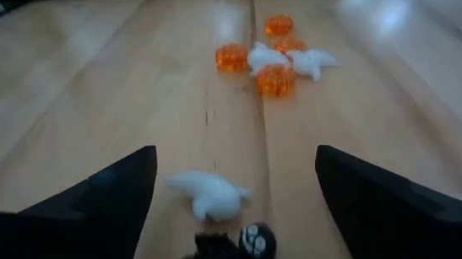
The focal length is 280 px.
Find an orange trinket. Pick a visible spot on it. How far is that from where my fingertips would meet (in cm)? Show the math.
Where the fingertips would meet: pixel (236, 157), depth ≈ 10.9 cm
Orange trinket: pixel (232, 53), depth ≈ 19.4 cm
Ahead = object depth − fingertip depth = 19.4 − 10.9 = 8.5 cm
Right of the fingertips ≈ 0.6 cm
Down from the fingertips ≈ -5.9 cm
Total distance = √(ahead² + right² + down²) = √(8.5² + 0.6² + (-5.9)²) = 10.4 cm
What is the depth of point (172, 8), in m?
0.315
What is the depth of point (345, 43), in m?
0.204
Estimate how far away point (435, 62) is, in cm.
17.2
